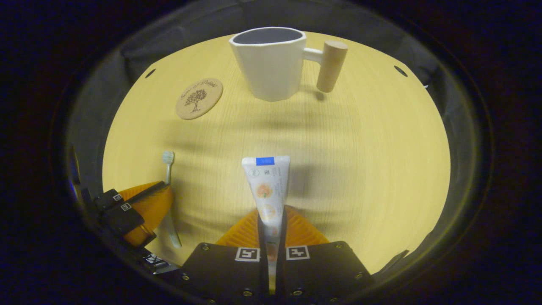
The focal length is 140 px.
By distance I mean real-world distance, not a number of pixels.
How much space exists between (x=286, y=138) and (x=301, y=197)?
0.08 meters

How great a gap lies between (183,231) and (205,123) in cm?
17.9

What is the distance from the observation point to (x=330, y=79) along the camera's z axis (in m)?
0.11

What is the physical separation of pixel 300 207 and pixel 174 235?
0.19 meters

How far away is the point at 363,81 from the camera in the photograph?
0.16 meters

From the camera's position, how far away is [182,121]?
0.17m

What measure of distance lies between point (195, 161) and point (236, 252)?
0.14m

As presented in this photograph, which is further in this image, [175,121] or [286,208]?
[175,121]

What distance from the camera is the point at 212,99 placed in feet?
0.55

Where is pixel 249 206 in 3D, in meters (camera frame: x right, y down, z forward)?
(-0.020, 0.051, 0.150)

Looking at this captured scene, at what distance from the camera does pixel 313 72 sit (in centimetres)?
16.8

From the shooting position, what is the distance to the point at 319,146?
0.496 feet

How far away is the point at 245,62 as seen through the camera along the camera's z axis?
0.316 ft

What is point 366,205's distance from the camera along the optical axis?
0.445 ft

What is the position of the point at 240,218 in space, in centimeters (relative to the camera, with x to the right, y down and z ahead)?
(-3.1, 6.9, 15.0)
